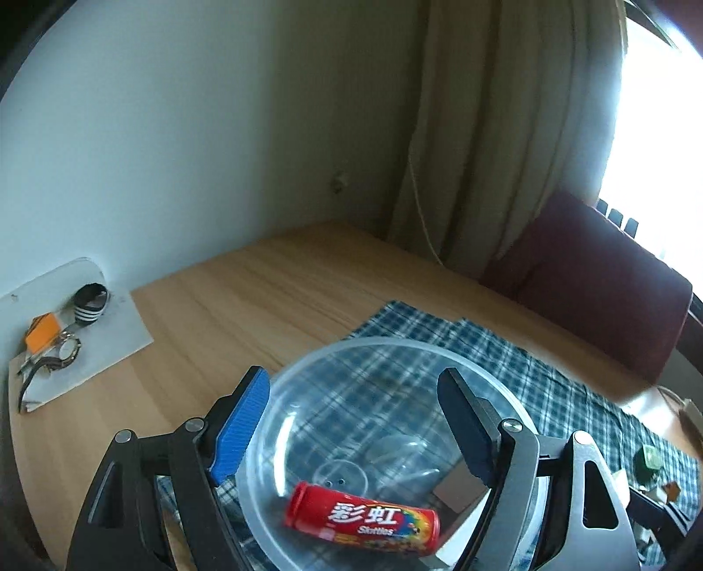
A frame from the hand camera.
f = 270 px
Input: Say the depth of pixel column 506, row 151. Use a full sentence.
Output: The camera depth at pixel column 506, row 151 is 45.8cm.
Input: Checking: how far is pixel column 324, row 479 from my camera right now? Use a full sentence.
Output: From where the picture was taken, pixel column 324, row 479 is about 14.7cm away.
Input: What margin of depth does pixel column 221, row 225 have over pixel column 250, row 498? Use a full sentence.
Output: Measured from the camera, pixel column 221, row 225 sits behind pixel column 250, row 498 by 27.7cm.
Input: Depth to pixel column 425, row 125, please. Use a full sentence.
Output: The estimated depth of pixel column 425, row 125 from the camera is 53.3cm.
